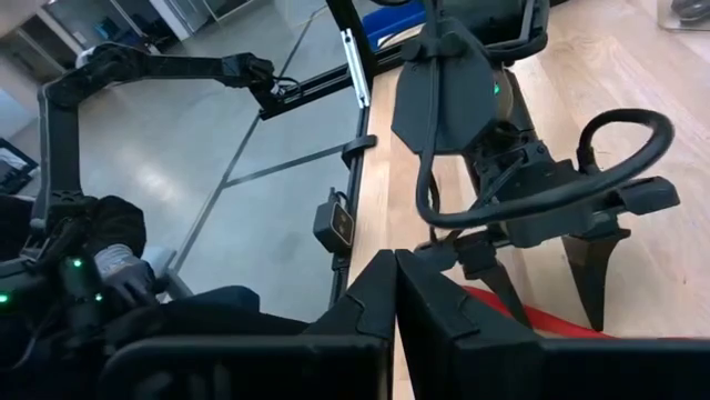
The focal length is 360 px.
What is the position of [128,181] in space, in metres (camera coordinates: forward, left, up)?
(3.451, 2.222, 0.198)

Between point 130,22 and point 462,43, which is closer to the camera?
point 462,43

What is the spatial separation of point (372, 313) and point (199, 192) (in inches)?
111.69

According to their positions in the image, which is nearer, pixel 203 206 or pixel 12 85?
pixel 203 206

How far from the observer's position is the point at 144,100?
207.40 inches

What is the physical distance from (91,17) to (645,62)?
648.0 centimetres

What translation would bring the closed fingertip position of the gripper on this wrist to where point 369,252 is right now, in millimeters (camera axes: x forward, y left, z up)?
(315, -5, -41)

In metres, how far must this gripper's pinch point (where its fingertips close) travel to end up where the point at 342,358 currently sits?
0.076

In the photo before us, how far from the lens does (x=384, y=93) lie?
2.204 ft

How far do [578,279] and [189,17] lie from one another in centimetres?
628.2

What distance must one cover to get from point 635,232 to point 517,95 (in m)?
0.163

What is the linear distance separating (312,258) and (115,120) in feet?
16.456

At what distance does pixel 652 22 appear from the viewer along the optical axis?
0.475 metres

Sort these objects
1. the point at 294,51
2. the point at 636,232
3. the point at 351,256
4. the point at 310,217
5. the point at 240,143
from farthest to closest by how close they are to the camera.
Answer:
the point at 294,51 → the point at 240,143 → the point at 310,217 → the point at 351,256 → the point at 636,232

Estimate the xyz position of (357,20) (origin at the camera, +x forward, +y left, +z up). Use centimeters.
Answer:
(67.2, -0.2, 34.2)

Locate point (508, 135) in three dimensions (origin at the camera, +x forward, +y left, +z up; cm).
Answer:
(26.0, -11.1, 4.9)

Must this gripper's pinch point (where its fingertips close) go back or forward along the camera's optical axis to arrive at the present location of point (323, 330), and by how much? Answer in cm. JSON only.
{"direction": "back", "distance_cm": 4.9}

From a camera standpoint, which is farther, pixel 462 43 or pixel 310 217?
pixel 310 217

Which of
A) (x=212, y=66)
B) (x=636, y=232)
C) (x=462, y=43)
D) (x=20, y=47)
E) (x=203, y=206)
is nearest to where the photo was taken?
(x=462, y=43)

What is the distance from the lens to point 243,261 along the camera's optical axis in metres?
1.873

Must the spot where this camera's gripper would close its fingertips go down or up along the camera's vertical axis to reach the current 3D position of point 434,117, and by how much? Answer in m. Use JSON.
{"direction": "up", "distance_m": 0.070}

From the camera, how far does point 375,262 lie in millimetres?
94

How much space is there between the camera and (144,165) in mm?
3567

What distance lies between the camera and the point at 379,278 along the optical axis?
8.2 centimetres

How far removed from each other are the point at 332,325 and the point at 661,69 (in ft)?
1.755

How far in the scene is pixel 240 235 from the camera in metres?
2.054

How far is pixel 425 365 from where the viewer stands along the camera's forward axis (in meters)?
0.073
